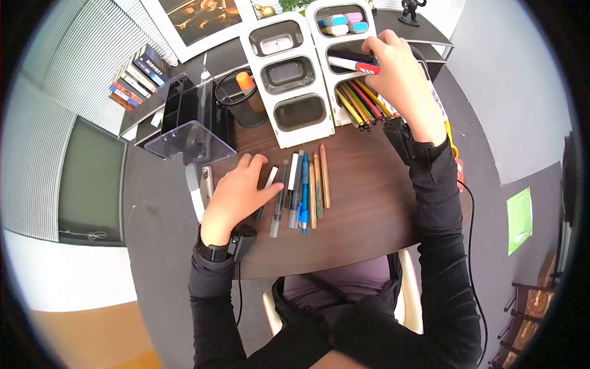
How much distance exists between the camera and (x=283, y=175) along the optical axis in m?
0.34

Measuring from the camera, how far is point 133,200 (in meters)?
1.30

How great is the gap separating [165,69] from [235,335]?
4.153 feet

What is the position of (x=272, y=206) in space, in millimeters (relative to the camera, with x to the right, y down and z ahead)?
(-28, 48, 337)

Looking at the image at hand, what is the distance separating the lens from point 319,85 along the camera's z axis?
273mm

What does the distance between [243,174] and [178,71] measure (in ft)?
3.32

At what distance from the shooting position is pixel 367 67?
0.21m

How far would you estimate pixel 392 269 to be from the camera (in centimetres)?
48.0

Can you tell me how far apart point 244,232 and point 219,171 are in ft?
0.50

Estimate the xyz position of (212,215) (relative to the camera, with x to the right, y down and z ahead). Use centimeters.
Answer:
(-10.6, 5.1, 24.9)

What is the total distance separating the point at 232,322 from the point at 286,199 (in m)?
0.26

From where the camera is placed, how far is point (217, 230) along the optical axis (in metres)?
0.24

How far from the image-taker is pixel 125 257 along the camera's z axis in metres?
1.21

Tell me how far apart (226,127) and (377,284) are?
1.793 ft

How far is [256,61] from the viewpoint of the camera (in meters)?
0.24

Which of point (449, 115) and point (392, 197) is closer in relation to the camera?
point (392, 197)

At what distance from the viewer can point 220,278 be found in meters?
0.26

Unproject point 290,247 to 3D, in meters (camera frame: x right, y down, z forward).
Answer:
(0.004, 0.120, 0.317)

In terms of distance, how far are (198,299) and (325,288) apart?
0.992 feet
